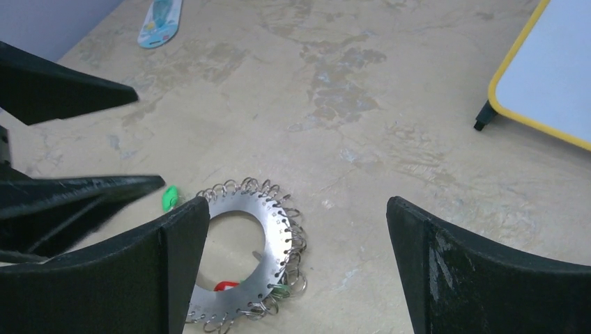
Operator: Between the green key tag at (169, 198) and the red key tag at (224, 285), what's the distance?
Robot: 12.8 cm
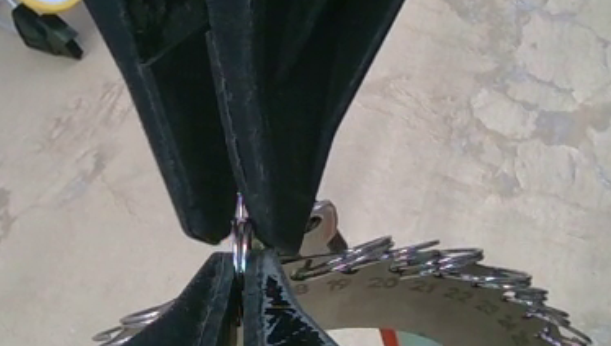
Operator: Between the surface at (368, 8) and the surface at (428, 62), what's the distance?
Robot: 27.1 cm
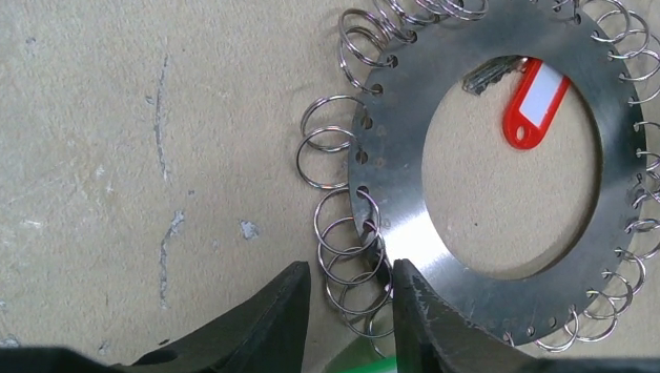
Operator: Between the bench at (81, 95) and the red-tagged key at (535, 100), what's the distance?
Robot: 15.4 cm
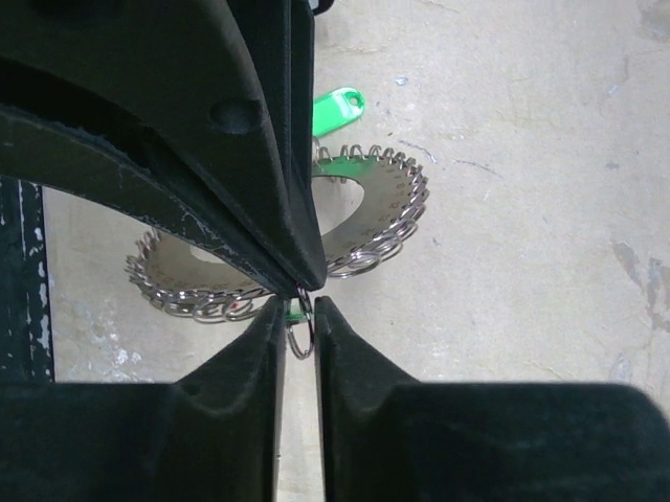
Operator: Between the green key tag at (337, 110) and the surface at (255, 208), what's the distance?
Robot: 20.3 cm
